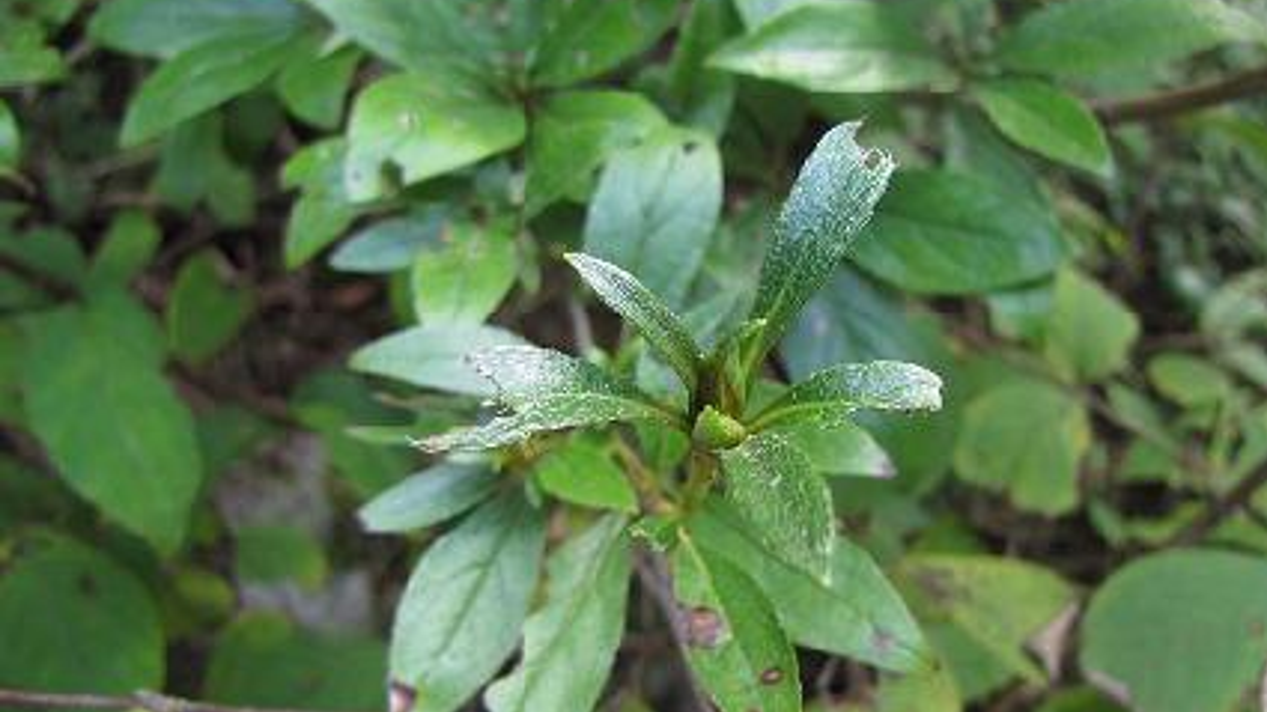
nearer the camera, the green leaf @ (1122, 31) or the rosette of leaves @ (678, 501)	The rosette of leaves.
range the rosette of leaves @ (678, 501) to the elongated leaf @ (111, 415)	7.2 inches.
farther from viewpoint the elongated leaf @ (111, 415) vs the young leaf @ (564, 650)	The elongated leaf.
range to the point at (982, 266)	17.6 inches.
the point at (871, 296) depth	18.5 inches.
